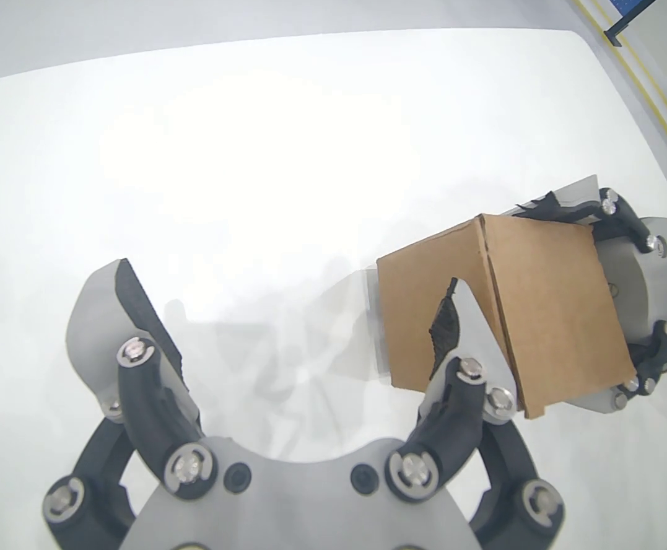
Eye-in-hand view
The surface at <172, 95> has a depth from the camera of 19 cm.
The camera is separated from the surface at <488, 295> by 12 cm.
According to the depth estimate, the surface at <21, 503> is 12 cm from the camera.
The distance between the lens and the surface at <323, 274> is 20 cm.
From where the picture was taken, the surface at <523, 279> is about 13 cm away.
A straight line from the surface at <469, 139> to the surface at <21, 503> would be 41 cm long.
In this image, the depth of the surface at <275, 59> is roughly 22 cm.
